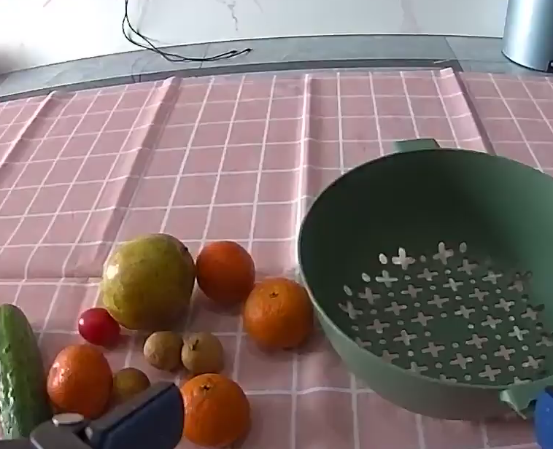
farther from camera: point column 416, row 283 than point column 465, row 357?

yep

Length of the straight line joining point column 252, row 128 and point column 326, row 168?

approximately 107 millimeters

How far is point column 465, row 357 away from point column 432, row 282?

approximately 67 millimeters

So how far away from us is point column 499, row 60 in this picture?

approximately 1536 millimeters

